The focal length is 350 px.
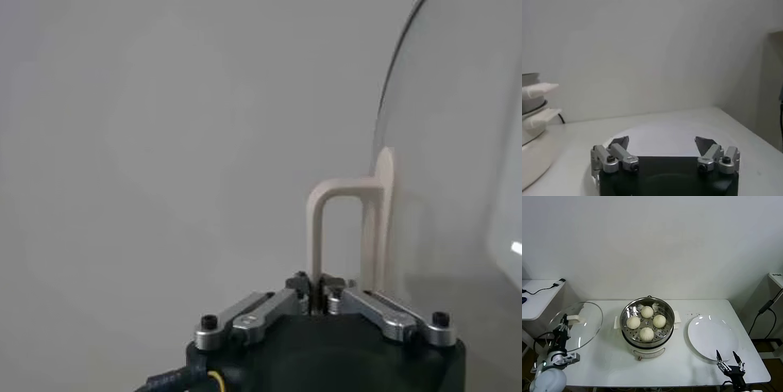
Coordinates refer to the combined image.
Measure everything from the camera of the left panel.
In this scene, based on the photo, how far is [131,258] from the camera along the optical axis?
28.47 inches

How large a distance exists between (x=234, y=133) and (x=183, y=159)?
10.6cm

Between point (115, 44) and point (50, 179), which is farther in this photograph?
point (50, 179)

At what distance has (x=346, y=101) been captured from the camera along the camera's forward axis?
0.535 m

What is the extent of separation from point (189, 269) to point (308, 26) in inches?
19.19

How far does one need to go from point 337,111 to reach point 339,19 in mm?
131

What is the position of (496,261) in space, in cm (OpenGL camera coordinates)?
(35.9, -9.9, -49.4)

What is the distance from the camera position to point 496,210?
50.9 cm

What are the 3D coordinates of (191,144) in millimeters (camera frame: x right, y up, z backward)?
(-117, 88, -617)

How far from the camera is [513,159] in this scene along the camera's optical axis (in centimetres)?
46.8

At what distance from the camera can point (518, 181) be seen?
45.2 cm

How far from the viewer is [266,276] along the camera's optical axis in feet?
2.190

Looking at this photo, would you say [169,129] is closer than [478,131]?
No

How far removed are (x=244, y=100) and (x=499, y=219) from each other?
0.439 m

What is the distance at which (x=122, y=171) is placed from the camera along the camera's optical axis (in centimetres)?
66.3

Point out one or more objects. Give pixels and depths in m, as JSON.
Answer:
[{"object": "white handle", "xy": [344, 230], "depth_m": 0.602}]

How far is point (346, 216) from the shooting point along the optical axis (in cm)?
59.3

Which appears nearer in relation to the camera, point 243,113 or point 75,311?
point 243,113
